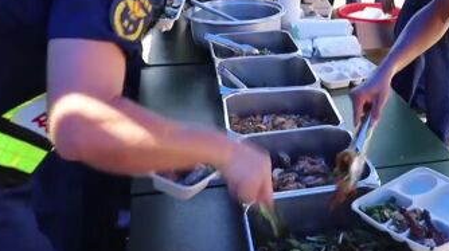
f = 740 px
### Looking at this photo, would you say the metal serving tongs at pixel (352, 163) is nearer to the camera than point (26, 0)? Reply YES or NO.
NO.

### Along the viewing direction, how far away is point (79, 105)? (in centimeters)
About 96.7cm.

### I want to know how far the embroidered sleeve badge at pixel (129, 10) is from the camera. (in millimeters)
About 1037mm.

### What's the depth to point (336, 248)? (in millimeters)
About 1391mm.

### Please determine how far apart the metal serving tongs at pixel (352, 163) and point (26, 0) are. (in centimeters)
About 69.2cm.

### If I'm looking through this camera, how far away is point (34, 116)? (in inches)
About 48.6in.

